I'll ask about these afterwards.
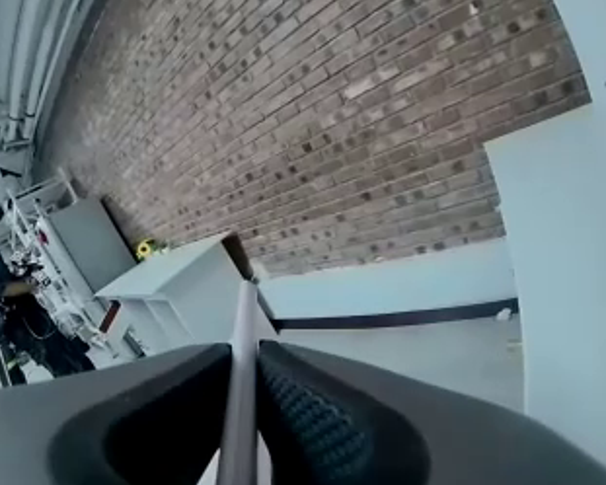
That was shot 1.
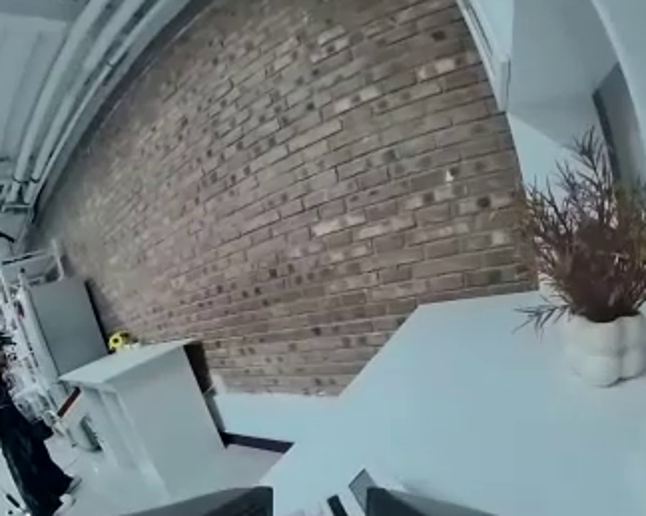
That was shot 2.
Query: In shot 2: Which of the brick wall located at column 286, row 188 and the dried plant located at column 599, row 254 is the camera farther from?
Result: brick wall
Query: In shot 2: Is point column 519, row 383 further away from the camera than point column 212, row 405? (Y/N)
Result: N
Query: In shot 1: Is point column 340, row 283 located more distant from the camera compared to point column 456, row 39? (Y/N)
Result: Y
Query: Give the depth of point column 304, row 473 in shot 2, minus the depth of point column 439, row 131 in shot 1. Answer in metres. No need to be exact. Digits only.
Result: -0.7
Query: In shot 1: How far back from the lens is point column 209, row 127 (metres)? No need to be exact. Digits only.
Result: 1.4
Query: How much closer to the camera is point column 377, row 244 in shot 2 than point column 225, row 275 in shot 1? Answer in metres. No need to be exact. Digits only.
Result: 0.5
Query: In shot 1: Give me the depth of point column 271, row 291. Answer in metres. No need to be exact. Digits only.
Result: 1.9
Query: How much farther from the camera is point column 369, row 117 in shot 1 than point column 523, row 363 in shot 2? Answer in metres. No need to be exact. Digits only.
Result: 0.7
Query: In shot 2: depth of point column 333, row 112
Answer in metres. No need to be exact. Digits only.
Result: 1.2
